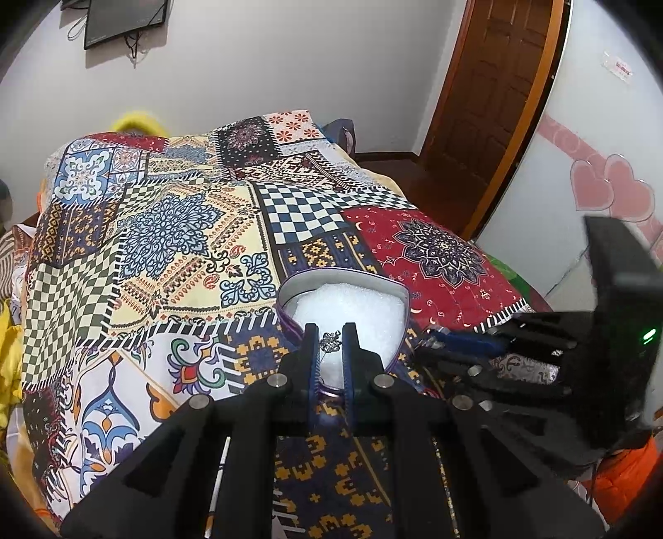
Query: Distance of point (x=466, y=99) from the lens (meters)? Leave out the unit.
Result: 1.363
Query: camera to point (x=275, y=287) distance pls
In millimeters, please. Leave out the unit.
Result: 224
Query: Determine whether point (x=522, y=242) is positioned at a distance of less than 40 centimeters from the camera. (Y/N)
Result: N
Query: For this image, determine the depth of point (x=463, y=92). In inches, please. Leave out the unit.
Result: 53.4
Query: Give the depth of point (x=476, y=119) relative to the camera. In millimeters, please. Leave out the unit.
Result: 1358
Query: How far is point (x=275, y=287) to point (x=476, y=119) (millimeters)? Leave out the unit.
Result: 1881
